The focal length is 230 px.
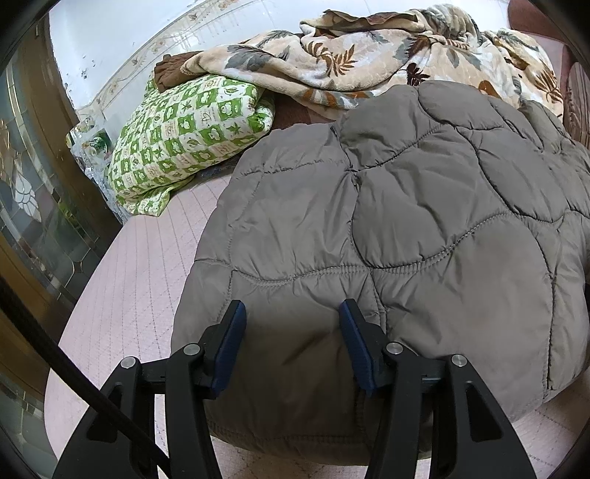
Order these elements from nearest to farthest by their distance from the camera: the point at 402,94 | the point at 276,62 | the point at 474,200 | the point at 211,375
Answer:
the point at 211,375, the point at 474,200, the point at 402,94, the point at 276,62

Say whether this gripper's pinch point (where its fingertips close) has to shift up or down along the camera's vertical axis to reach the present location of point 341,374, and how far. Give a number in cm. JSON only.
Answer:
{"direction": "down", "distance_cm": 2.7}

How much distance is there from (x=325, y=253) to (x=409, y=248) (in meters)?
0.049

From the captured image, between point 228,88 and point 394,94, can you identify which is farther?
point 228,88

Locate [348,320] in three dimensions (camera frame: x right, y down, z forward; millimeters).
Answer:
(24, 33, 95)

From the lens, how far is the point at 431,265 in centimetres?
9.7

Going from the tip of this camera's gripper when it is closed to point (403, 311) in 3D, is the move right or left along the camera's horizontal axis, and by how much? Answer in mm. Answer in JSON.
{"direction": "right", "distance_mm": 52}

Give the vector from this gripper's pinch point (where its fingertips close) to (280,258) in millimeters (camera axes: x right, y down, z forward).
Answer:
(-9, -27, 14)

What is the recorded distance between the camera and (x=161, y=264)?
0.327m

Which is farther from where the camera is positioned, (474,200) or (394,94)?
(394,94)

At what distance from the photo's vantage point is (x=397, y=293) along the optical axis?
0.101m

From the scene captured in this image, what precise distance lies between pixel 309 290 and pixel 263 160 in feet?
0.471

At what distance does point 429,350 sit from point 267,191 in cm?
16.0

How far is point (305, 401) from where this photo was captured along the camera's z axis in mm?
95

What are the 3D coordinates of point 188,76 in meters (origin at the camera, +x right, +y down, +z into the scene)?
(-0.242, -0.389, 0.373)

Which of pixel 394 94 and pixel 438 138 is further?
pixel 394 94

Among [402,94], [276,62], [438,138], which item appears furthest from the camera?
[276,62]

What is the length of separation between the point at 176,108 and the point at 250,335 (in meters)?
0.444

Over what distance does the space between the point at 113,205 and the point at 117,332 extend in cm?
70.9

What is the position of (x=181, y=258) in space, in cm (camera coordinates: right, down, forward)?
(-17.4, 2.0, 32.0)

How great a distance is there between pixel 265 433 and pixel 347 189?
162mm

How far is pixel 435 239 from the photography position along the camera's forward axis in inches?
3.93

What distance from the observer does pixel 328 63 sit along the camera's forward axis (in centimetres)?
31.6

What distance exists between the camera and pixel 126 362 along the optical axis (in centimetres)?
5.8

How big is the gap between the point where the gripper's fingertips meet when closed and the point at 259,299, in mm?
22

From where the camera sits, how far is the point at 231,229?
17.6 centimetres

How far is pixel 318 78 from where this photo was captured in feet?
1.050
